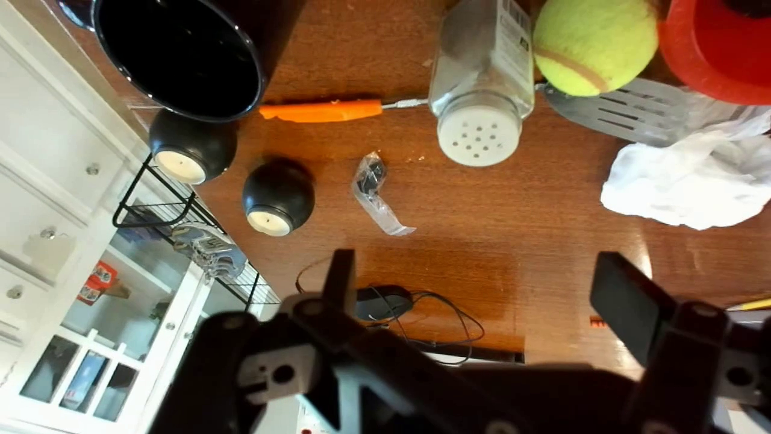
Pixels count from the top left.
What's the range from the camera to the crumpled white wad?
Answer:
0.330 meters.
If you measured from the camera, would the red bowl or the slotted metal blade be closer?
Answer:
It looks like the red bowl is nearer.
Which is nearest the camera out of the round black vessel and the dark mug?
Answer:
The dark mug is closer to the camera.
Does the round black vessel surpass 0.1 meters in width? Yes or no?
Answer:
no
